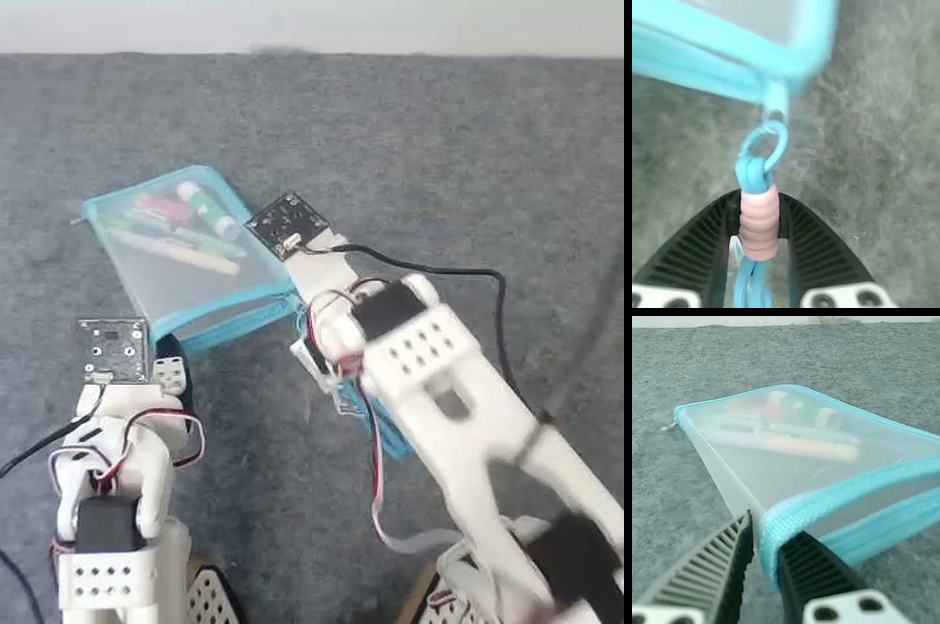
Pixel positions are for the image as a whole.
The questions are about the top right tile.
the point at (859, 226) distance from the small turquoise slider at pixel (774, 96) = 12.3 cm
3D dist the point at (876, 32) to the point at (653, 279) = 17.7 cm
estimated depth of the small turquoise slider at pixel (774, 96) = 12.1 cm
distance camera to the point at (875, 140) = 19.4 cm
